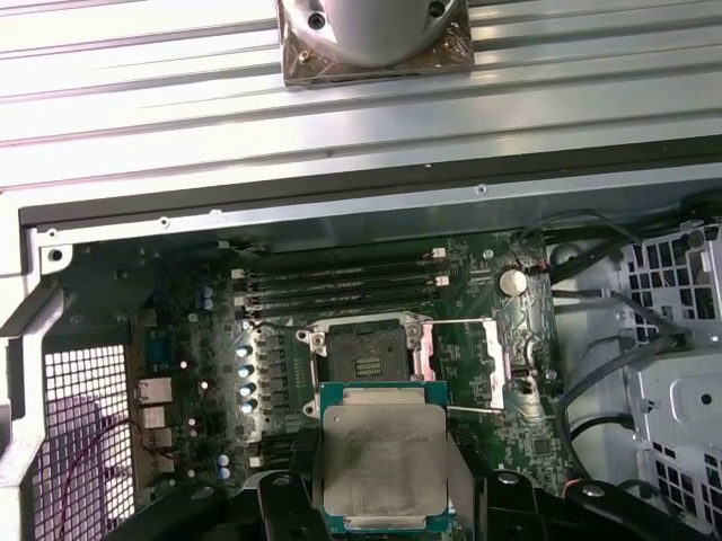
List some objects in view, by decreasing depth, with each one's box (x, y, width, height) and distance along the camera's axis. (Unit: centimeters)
- black RAM slot: [254, 251, 192, 26], 33.9 cm
- black RAM slot: [243, 267, 200, 27], 33.8 cm
- black RAM slot: [247, 277, 186, 27], 33.7 cm
- green computer motherboard: [143, 233, 426, 261], 33.7 cm
- black RAM slot: [249, 292, 191, 28], 33.5 cm
- black cable: [570, 414, 64, 26], 33.2 cm
- black CPU socket: [327, 327, 84, 55], 33.1 cm
- black cable: [519, 210, 123, 33], 32.3 cm
- black cable: [617, 479, 62, 38], 31.3 cm
- black cable: [553, 290, 130, 45], 29.2 cm
- dark red wire: [56, 418, 118, 123], 24.9 cm

